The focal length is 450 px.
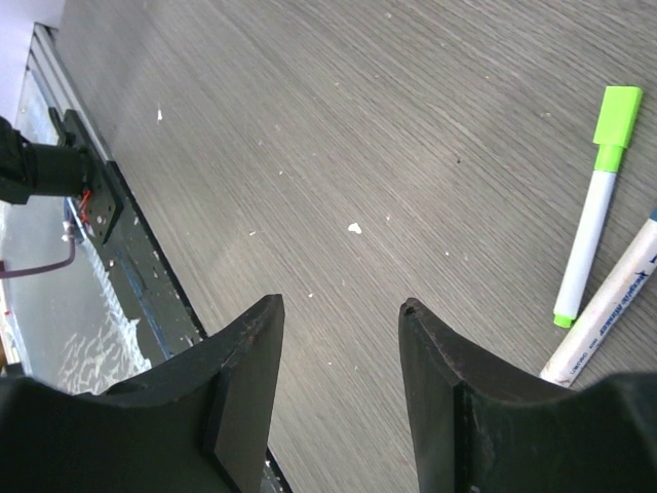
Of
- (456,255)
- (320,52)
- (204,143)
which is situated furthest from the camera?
(204,143)

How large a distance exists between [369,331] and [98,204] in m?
0.414

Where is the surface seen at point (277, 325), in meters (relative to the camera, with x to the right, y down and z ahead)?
(-0.015, 0.024, 0.137)

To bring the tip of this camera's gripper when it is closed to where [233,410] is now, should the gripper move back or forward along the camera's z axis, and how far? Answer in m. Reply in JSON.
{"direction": "back", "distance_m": 0.062}

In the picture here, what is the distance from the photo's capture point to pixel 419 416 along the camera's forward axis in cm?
10.5

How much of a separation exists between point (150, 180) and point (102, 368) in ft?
0.867

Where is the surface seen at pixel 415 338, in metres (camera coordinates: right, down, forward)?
(0.021, 0.023, 0.108)

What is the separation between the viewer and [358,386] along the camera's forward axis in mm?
293

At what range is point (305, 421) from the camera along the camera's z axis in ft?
1.079

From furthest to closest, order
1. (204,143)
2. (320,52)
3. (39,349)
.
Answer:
(39,349)
(204,143)
(320,52)

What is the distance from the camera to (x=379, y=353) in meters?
0.280

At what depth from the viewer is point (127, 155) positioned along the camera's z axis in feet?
1.671

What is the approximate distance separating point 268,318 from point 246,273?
250mm

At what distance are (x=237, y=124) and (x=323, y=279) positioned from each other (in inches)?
6.09

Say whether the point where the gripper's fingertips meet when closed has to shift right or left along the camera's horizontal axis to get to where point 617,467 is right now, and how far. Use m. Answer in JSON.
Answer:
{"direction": "right", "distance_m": 0.020}

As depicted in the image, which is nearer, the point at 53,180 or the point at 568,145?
the point at 568,145

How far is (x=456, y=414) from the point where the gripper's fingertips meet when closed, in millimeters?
82

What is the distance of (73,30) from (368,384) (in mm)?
620

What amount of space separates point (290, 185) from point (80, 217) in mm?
387

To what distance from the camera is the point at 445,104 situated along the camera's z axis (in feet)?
0.801

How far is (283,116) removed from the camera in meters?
0.333

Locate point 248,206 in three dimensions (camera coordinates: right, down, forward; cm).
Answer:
(-6.4, -3.2, 36.4)

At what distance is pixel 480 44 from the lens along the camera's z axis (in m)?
0.229

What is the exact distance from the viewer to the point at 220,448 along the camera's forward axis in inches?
3.05

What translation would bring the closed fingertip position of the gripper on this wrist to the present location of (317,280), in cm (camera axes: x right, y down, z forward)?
(-1.0, 0.4, 16.6)

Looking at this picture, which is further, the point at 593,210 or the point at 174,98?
the point at 174,98

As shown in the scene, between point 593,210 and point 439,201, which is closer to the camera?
point 593,210
